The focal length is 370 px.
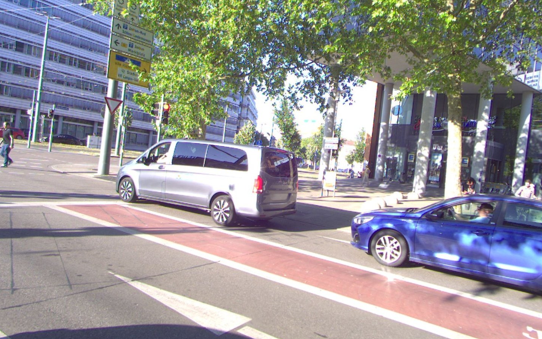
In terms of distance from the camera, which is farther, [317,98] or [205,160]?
[317,98]

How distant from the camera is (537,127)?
33.1 meters

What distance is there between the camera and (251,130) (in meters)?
52.3

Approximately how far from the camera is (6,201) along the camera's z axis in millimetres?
8375

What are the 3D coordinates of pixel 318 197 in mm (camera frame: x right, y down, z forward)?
(2397, 1325, 18640)

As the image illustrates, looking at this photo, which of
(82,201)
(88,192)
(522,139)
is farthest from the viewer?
(522,139)

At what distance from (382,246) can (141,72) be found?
1481 centimetres

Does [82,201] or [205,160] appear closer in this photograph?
[205,160]

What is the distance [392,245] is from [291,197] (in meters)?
3.13

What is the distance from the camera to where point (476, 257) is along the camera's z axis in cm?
577

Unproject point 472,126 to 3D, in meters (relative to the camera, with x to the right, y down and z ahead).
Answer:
(17.92, -3.69, 32.55)

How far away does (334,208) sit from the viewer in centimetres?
1353

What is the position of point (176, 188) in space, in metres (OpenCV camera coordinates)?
(-2.33, 0.43, 9.23)

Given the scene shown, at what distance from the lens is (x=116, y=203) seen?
1002 cm

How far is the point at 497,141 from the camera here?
34984 mm

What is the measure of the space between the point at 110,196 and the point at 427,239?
8966 mm

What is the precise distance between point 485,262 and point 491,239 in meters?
0.36

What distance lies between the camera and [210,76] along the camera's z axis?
19469 mm

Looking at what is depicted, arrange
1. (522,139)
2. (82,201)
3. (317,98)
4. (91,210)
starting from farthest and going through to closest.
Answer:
(522,139) > (317,98) > (82,201) > (91,210)

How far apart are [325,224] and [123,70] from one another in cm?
1199

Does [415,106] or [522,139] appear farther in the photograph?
[415,106]

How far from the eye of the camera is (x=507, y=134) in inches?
1360

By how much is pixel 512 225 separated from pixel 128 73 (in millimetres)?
16212
